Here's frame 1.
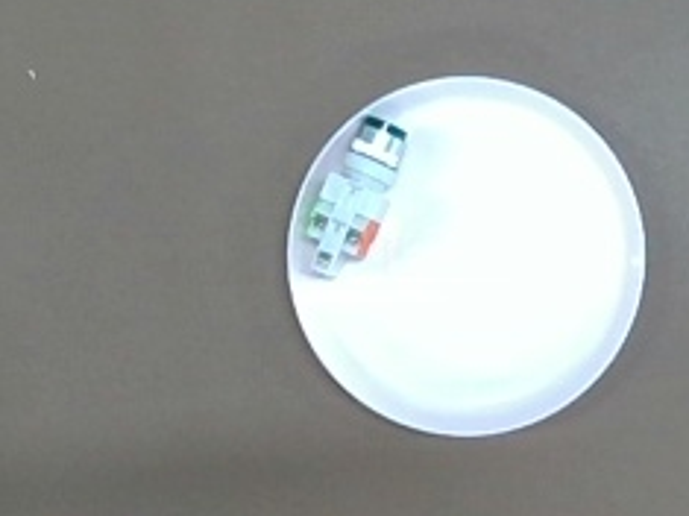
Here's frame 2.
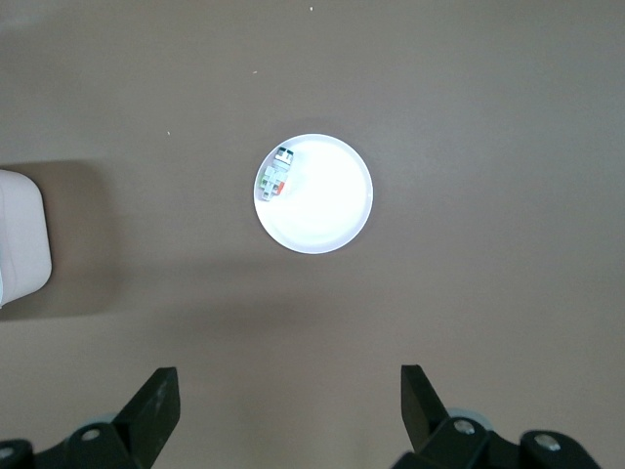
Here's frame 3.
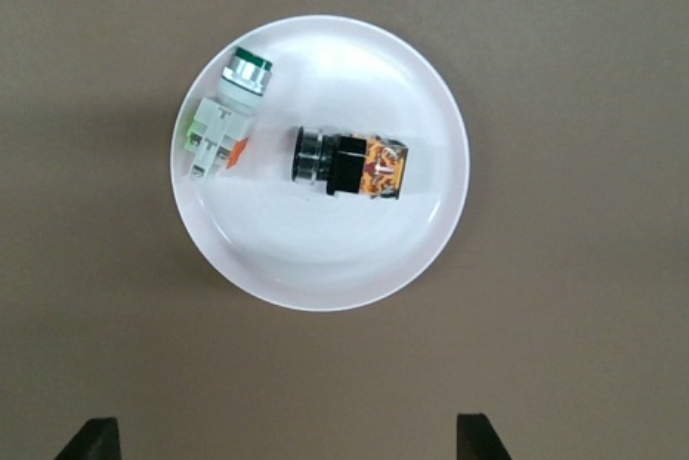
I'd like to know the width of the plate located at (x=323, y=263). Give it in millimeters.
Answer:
184 mm
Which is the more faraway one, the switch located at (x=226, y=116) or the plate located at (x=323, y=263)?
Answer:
The plate
